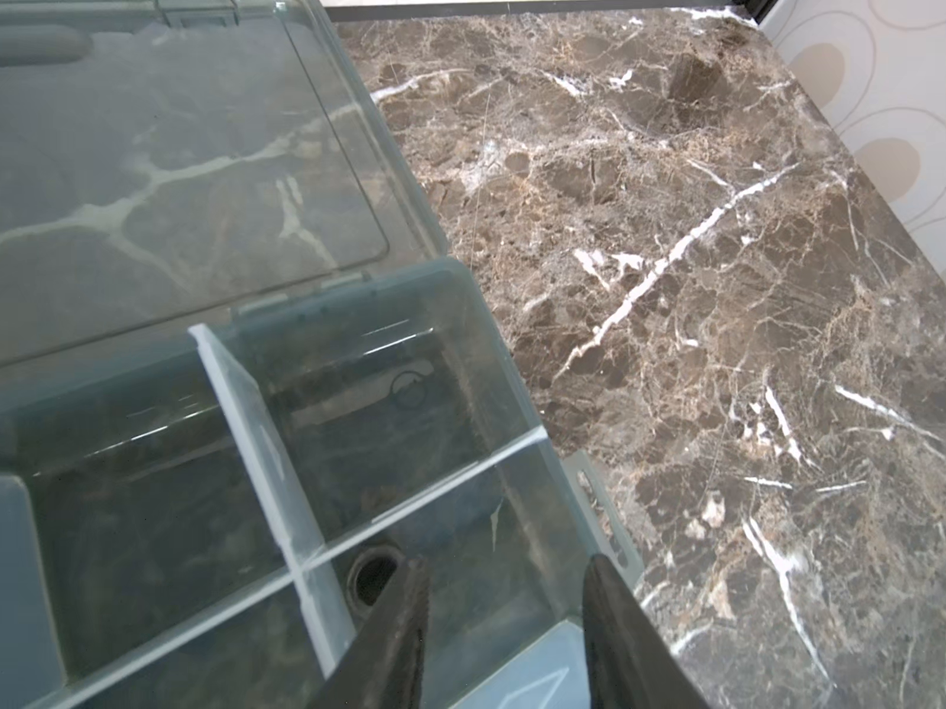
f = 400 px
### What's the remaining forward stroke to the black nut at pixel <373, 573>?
Something like 2.8 centimetres.

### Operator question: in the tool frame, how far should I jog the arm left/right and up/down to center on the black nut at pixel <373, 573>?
Shift 4.6 centimetres left and 3.8 centimetres down.

